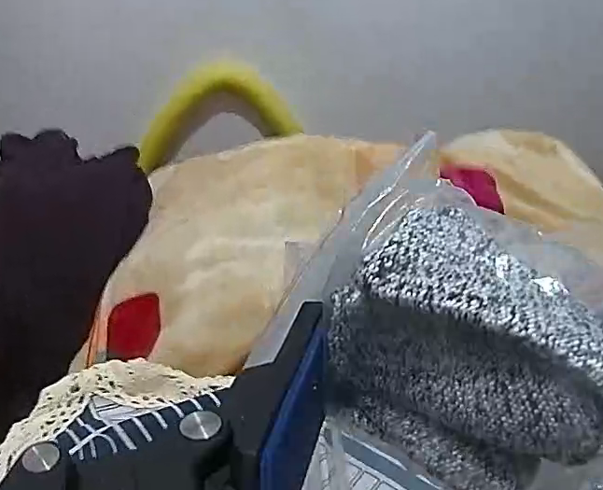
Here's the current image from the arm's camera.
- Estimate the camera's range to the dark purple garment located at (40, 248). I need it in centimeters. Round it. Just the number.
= 66
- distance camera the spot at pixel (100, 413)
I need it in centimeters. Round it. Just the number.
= 30
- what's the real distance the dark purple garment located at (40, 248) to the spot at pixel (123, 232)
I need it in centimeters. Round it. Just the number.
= 12
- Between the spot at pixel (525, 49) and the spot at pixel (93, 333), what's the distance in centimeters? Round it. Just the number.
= 142
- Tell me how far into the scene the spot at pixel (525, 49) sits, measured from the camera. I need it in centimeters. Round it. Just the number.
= 151
